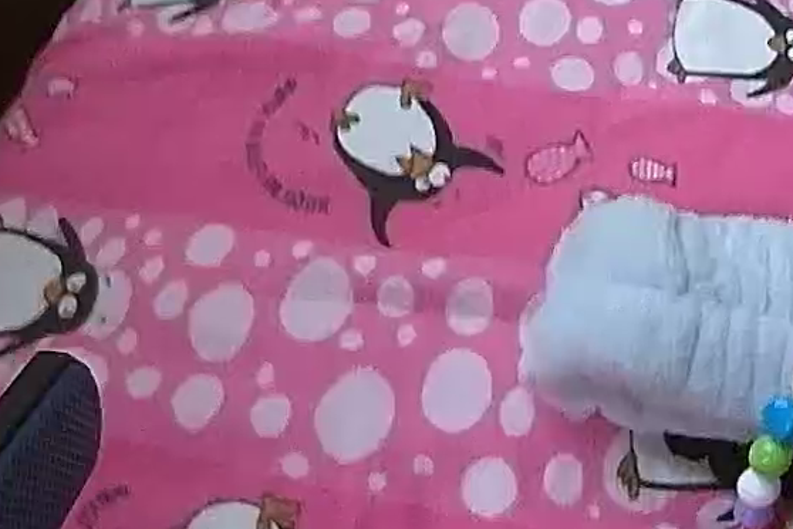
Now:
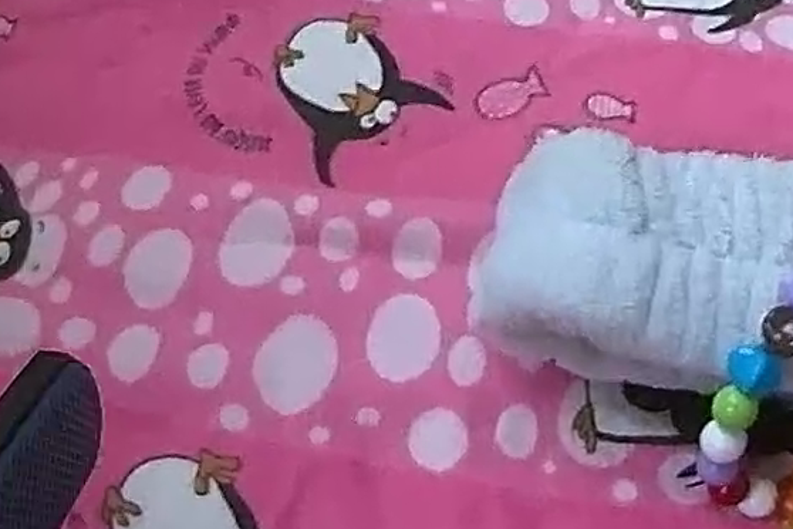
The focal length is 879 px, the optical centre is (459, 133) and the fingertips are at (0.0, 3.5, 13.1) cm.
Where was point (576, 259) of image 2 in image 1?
[621, 318]
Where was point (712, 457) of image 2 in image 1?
[748, 502]
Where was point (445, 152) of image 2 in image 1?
[496, 214]
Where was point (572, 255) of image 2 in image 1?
[617, 314]
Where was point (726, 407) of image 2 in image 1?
[762, 456]
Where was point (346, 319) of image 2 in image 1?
[402, 372]
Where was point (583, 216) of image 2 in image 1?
[629, 278]
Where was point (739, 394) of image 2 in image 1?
[774, 444]
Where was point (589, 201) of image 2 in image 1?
[634, 263]
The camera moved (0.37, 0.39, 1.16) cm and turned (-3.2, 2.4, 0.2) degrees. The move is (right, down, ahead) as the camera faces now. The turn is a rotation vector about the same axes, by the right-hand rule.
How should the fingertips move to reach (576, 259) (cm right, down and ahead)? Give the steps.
In image 1: (621, 318)
Lens distortion: small
Without the rotation = (621, 318) rotated by (3.2, -2.4, -0.2) degrees = (582, 266)
Parallax in y = 266 - 259 = 7 px, too small to triangulate
Depth ≈ 16.6 cm
Right of the camera = (x - centre x) × depth / focal length = (576 - 459) × 16.6 / 879 = 2.2 cm
Down from the camera = (y - centre y) × depth / focal length = (259 - 133) × 16.6 / 879 = 2.4 cm
From the fingertips = (right, down, depth) - fingertips = (2.2, 2.4, 16.6) - (0.0, 3.5, 13.1) = (2.2, -1.1, 3.5) cm
Between the fingers? no
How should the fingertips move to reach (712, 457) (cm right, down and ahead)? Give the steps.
In image 1: (748, 502)
Lens distortion: too large to triangulate
Depth ≈ 16.2 cm
Right of the camera ≈ 5.1 cm
Down from the camera ≈ 6.5 cm
From the fingertips = (right, down, depth) - fingertips = (5.1, 6.5, 16.2) - (0.0, 3.5, 13.1) = (5.1, 3.0, 3.1) cm
Between the fingers? no
